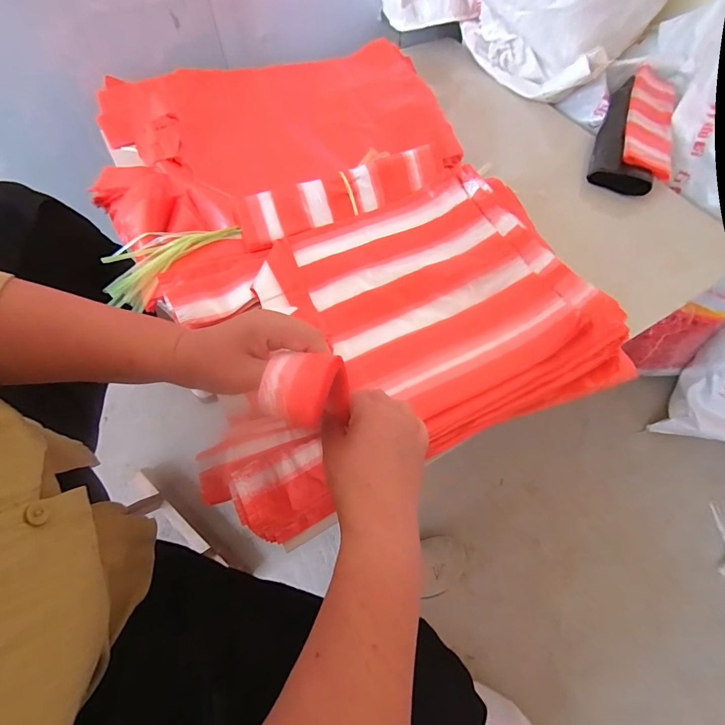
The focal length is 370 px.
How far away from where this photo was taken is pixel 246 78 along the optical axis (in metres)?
0.675

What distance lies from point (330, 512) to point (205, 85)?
2.426 feet

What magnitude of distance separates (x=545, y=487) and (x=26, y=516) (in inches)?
33.11

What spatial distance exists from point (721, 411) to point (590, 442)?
0.242 metres

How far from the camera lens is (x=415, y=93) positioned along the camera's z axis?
593mm

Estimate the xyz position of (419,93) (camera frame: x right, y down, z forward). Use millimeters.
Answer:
(91, -431, 589)

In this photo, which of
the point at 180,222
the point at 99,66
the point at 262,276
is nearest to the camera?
the point at 262,276

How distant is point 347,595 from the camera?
0.235 meters

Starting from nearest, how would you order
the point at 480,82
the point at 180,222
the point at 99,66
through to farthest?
the point at 180,222
the point at 99,66
the point at 480,82

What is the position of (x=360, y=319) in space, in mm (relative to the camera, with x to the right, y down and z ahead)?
(-2, -53, 448)

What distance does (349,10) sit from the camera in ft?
2.542

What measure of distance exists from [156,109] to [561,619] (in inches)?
46.16

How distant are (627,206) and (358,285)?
0.495 meters

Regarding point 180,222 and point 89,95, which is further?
point 89,95

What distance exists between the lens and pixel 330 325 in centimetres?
44.1

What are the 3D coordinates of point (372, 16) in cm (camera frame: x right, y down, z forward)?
(2.1, -75.4, 80.0)

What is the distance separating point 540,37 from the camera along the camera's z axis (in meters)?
0.673

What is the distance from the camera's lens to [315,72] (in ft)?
2.205

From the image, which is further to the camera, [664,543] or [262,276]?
[664,543]

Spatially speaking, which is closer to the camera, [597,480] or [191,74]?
[191,74]

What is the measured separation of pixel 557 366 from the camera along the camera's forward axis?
40.5 centimetres

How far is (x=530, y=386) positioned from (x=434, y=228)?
0.250 meters

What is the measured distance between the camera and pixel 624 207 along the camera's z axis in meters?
0.611
